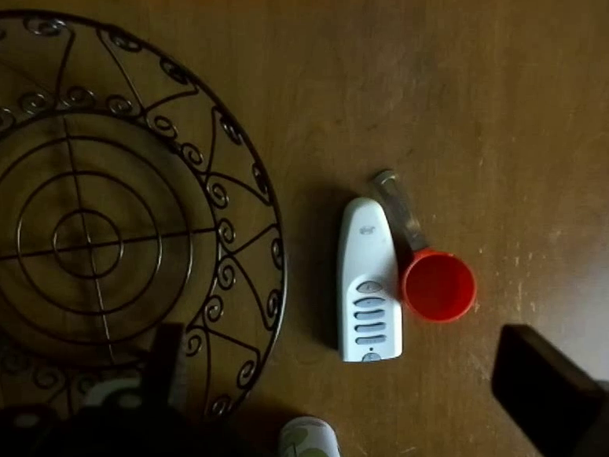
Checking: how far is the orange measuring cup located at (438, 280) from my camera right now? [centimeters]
Roughly 43.2 cm from the viewpoint.

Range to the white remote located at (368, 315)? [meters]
Depth: 0.452 m.

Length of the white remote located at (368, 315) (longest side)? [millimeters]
Estimated 130 mm.

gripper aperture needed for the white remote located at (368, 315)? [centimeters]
4.6 cm

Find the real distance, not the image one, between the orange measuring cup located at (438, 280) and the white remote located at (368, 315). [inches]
~2.3 in

